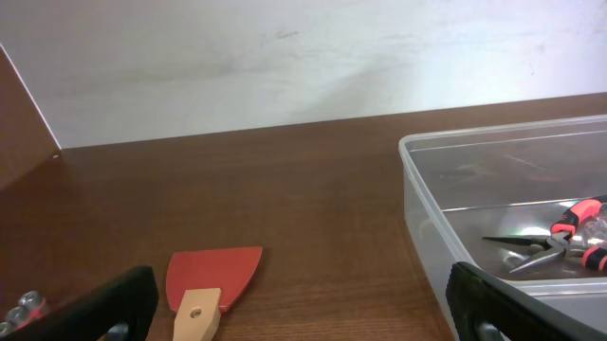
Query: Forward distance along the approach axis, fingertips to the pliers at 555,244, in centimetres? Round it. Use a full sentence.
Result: The forward distance from the fingertips along the approach axis to the pliers at 555,244 is 15 centimetres.
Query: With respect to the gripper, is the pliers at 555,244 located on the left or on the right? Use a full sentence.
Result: To line up with the pliers at 555,244, the gripper must shift right.
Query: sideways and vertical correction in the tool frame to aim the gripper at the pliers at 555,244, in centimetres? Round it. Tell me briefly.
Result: The gripper should go 23 centimetres right and 11 centimetres down.
